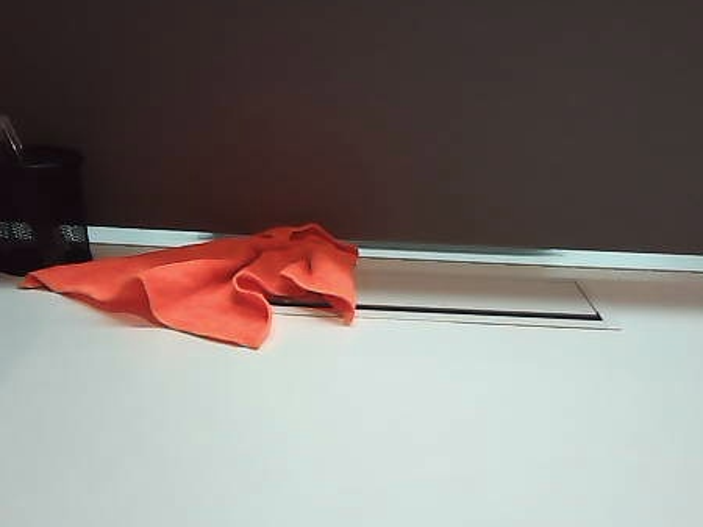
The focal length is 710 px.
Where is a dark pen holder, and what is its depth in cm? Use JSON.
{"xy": [35, 194], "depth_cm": 61.4}
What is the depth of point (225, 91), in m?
0.642
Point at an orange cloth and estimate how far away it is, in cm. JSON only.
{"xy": [211, 290], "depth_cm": 59.0}
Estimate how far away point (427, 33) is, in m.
0.617
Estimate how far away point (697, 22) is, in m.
0.612
